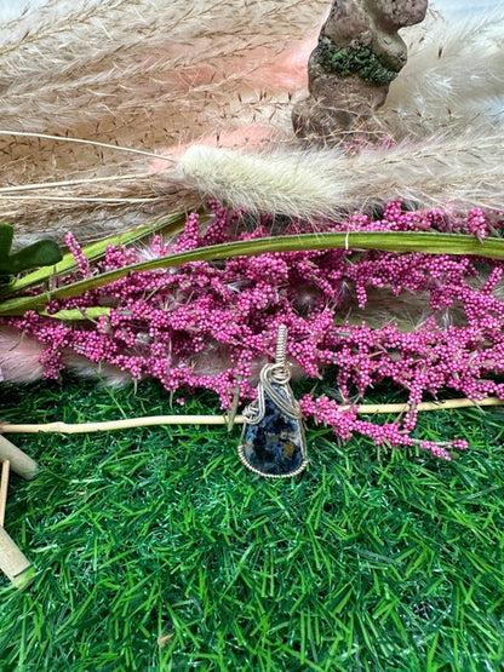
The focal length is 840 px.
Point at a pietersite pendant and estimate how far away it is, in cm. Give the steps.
Pixel: (274, 423)
Opposite edges: (273, 477), (281, 326)
Size in pixels = √((281 − 273)² + (477 − 326)²) = 151 px
Physical size ≈ 4.6 cm
Depth = focal length × physical size / size in pixels = 840 × 4.6 / 151 = 25.6 cm
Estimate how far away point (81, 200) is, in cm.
26.4
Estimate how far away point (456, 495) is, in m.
0.257
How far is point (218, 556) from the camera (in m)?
0.242
